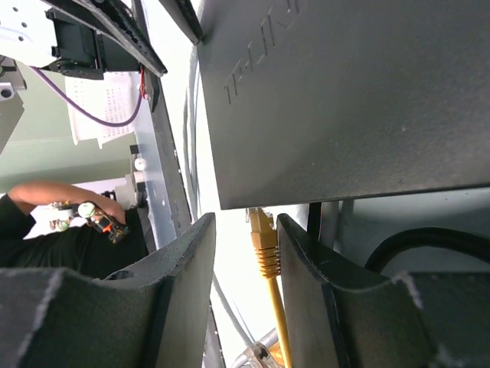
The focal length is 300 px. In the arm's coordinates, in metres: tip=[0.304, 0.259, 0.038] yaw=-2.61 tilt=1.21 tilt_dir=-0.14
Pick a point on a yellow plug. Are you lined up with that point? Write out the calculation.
Yellow plug: pixel (262, 238)
Where the gripper would land if lowered vertically: (247, 219)
Offset right in the image ≈ 0.015 m
Offset up in the image ≈ -0.004 m
Image right, in the arm's axes = (cos(yaw), sin(yaw)) = (cos(-2.61), sin(-2.61)) = (-0.862, -0.507)
Image up, in the arm's axes = (-sin(yaw), cos(yaw)) = (0.507, -0.862)
Move = offset right × image right + offset up × image up = 0.015 × (-0.862, -0.507) + (-0.004) × (0.507, -0.862) = (-0.015, -0.004) m
Target = tip + move = (0.304, 0.259) + (-0.015, -0.004) = (0.289, 0.255) m
Distance to move = √((-0.015)² + (-0.004)²) = 0.016 m
Lined up (within 0.02 m)? 0.016 < 0.02, so yes
